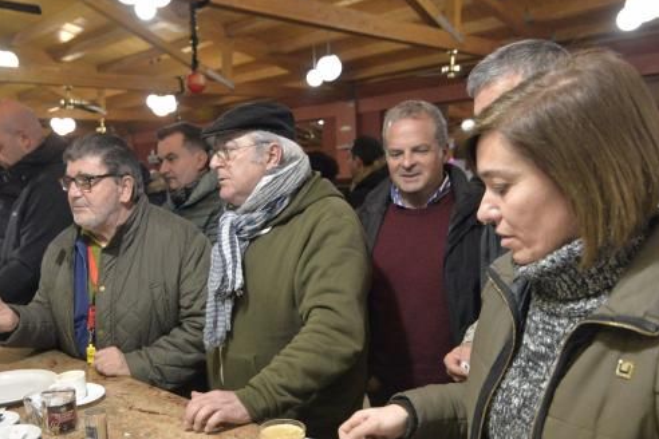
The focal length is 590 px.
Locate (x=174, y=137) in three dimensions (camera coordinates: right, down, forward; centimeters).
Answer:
(-95, -49, 353)

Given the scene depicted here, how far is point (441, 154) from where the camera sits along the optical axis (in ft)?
8.53

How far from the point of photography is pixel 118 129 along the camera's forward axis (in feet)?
54.8

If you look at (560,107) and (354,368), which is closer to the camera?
(560,107)

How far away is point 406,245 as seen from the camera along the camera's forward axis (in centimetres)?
257

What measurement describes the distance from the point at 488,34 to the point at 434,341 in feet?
25.2

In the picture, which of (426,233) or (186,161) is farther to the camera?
(186,161)

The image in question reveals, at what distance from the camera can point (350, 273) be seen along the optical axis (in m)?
1.97

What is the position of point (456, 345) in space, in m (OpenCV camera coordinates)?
(0.51, 0.53, 2.47)

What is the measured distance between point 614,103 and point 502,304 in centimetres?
49

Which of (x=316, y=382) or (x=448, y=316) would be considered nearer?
(x=316, y=382)

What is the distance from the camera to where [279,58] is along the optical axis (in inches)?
418

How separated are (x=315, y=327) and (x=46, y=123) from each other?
15034 mm

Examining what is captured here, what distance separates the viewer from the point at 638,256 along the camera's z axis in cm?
109

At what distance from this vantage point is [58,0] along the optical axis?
828 cm

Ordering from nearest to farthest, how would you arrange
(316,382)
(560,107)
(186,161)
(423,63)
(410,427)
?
(560,107) < (410,427) < (316,382) < (186,161) < (423,63)

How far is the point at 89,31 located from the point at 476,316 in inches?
379

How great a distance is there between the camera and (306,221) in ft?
6.87

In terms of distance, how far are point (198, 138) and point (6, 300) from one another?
57.9 inches

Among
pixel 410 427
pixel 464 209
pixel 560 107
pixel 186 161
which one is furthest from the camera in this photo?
pixel 186 161

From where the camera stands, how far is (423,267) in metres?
2.51

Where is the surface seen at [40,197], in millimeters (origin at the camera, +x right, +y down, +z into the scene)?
(-1532, -116, 2984)

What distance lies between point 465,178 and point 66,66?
9.71 metres
